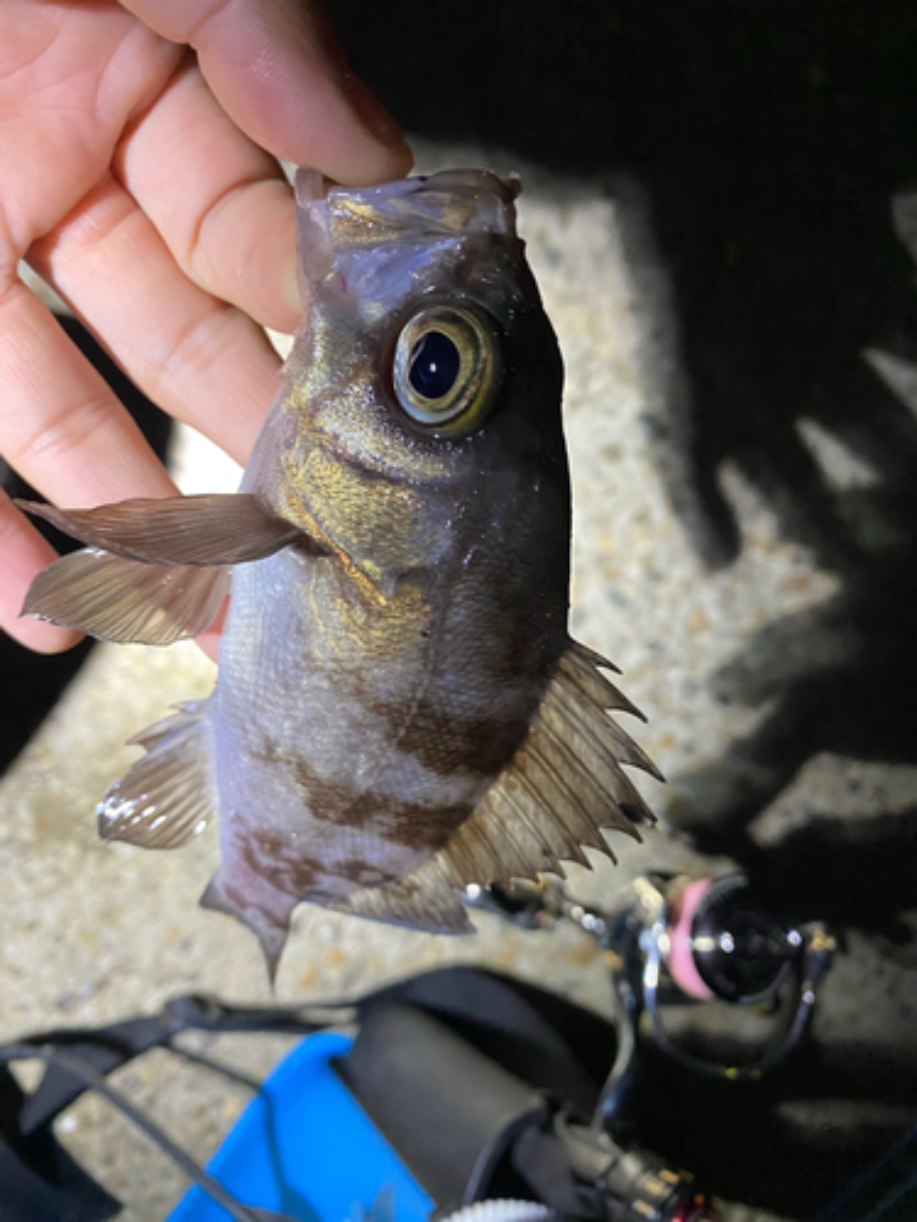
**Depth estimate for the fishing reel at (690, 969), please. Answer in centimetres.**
That's 28.2 centimetres.

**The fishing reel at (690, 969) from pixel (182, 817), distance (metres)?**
It comes to 0.156 metres.

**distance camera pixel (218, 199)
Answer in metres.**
The camera is 0.211 metres from pixel (218, 199).

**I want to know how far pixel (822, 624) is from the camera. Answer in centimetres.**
Estimated at 33.8 centimetres.

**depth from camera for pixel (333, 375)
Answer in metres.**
Maybe 0.153 metres.

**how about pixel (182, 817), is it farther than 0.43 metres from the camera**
No.

